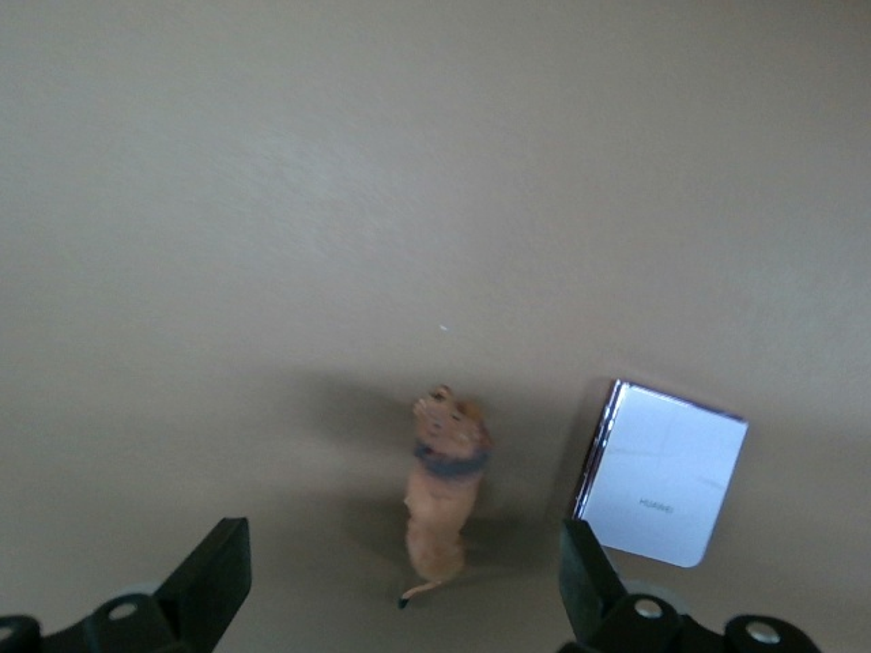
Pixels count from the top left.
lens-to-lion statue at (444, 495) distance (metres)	0.25
